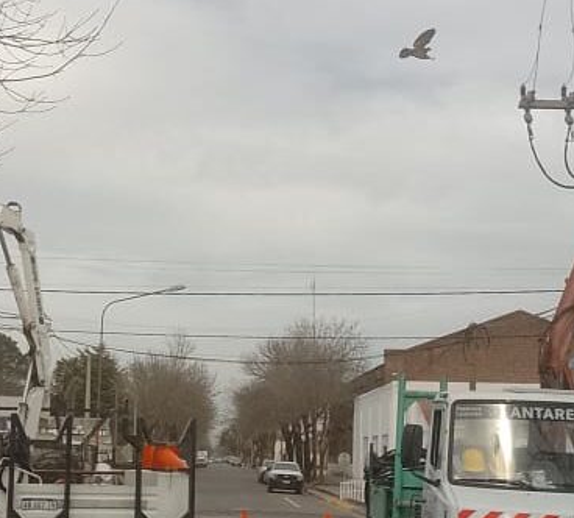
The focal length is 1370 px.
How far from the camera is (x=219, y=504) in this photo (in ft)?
160

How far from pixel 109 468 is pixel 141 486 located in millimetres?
1456

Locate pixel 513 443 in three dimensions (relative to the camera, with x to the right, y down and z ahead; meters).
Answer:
(1.97, 1.61, 11.91)

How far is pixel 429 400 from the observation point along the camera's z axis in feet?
48.8

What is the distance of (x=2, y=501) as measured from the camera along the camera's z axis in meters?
15.5

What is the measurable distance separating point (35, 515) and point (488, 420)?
18.8ft

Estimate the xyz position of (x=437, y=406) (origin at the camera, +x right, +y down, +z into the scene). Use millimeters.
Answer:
(1394, 1367, 12688)

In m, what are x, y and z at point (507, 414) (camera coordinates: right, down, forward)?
(1.94, 1.37, 12.08)

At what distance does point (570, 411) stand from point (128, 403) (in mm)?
9973

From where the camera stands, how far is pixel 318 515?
43282 mm

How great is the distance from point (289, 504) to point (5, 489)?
120ft

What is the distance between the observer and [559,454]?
39.0 ft

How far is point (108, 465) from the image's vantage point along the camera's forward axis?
17495mm

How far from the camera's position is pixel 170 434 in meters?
18.0

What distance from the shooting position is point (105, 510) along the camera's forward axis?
1546 centimetres

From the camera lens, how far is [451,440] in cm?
1201

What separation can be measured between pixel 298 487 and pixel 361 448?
41.0 feet
